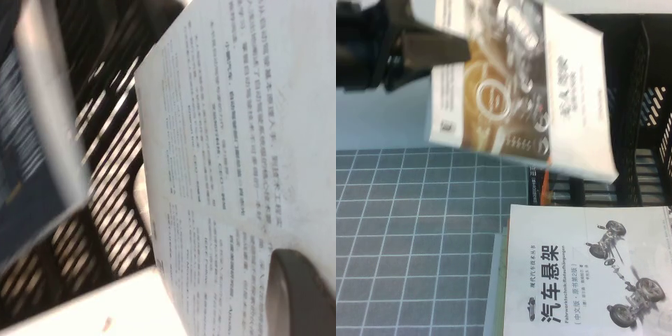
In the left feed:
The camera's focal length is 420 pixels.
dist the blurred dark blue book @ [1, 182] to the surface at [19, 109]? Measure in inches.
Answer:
2.2in
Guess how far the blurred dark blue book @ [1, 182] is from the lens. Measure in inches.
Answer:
11.3in
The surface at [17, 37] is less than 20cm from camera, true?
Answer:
no
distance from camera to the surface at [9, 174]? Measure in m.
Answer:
0.279m
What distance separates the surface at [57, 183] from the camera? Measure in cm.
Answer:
25.2cm
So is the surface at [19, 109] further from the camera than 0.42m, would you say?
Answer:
no
